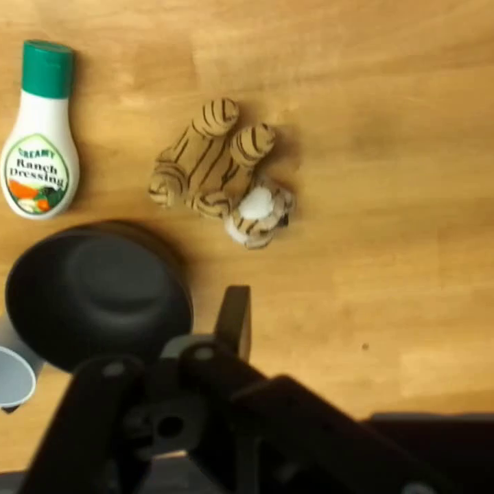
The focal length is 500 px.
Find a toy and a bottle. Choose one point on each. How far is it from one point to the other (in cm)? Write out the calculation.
Toy: at (206, 177), depth: about 42.0 cm
Bottle: at (38, 169), depth: about 42.6 cm
Difference across the image: about 14.3 cm
Depth difference = 42.6 - 42.0 = 0.6 cm
Total distance = sqrt(difference across the image^2 + depth difference^2) = sqrt(14.3^2 + 0.6^2) = 14.3 cm
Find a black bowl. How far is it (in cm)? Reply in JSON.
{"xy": [97, 297], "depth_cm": 53.3}
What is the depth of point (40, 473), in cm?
8.0
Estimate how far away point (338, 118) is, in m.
0.453
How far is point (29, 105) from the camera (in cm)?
40.8
